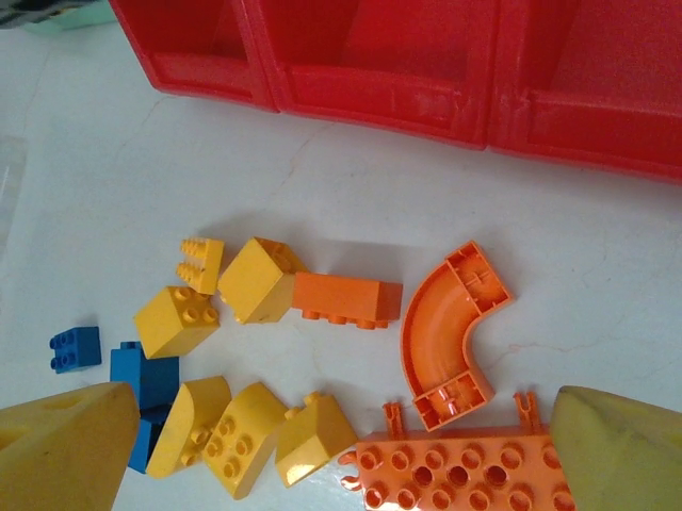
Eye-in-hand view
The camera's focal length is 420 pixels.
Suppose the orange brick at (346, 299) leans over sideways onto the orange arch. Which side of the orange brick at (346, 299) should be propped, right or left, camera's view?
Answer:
Right
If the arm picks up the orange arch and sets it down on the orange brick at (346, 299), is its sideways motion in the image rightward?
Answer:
No
